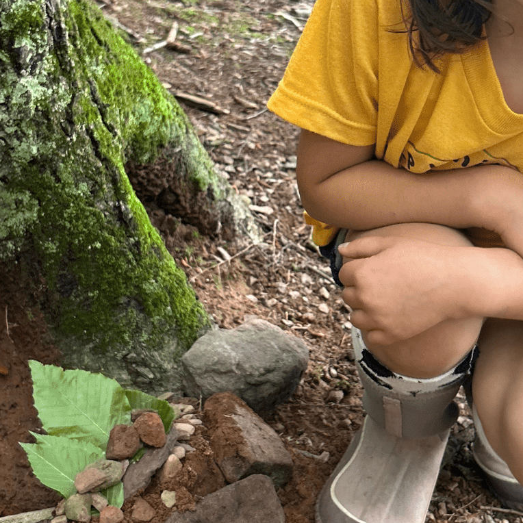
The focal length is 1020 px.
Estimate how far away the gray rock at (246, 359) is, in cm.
76.0
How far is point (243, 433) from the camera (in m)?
0.697
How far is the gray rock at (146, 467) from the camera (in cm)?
67.4
